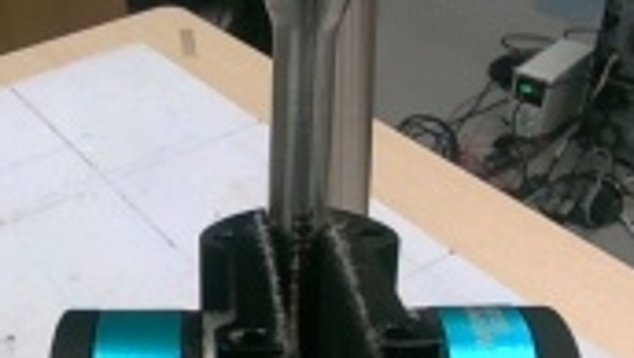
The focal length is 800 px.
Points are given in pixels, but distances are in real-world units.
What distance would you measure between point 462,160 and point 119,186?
1336 millimetres

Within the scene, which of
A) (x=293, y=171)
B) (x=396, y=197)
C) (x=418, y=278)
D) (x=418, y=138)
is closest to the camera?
(x=293, y=171)

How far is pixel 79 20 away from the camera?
214.1 centimetres

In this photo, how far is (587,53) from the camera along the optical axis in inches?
73.14

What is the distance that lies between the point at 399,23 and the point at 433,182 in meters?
1.886

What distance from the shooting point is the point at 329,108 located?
0.105 m

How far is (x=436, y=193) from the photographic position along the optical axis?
57.3 cm

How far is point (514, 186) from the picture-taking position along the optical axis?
1.715 metres

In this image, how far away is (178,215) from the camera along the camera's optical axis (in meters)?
0.516

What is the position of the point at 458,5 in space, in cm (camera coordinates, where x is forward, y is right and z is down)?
(251.6, 41.1, -51.0)

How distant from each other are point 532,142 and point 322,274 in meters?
1.802

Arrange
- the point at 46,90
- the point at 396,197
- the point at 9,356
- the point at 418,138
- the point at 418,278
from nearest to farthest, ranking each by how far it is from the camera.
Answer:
the point at 9,356 < the point at 418,278 < the point at 396,197 < the point at 46,90 < the point at 418,138

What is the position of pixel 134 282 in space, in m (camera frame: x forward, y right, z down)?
(0.460, -0.107, 0.061)

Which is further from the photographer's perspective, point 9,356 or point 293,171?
point 9,356

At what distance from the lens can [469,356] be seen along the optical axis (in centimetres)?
8.5

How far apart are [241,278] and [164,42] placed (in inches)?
28.17

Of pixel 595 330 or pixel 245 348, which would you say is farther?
pixel 595 330

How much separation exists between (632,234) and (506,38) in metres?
0.855

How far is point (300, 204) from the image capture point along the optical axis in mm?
108

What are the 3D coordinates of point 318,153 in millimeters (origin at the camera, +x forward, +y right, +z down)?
(106, 0, -3)

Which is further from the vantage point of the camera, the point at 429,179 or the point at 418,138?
the point at 418,138

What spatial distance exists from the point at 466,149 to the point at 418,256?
1395mm

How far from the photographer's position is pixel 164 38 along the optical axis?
78.4 centimetres
